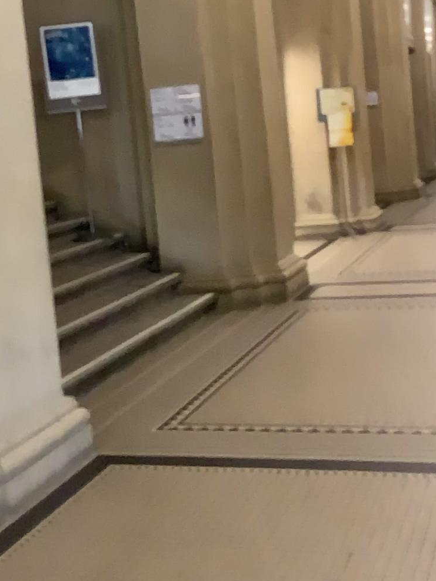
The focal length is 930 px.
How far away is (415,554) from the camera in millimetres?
3135

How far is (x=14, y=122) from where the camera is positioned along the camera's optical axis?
13.0 feet

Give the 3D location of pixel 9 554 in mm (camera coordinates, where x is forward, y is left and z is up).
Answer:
(3458, 734, -926)

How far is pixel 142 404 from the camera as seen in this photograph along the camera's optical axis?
494 centimetres

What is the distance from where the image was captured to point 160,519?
3.65m

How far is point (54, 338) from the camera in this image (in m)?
4.35

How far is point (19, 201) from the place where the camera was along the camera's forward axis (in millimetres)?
3992

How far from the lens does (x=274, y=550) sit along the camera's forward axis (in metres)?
3.29

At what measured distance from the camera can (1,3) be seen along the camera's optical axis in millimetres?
3870

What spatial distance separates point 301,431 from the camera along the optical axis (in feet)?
14.4
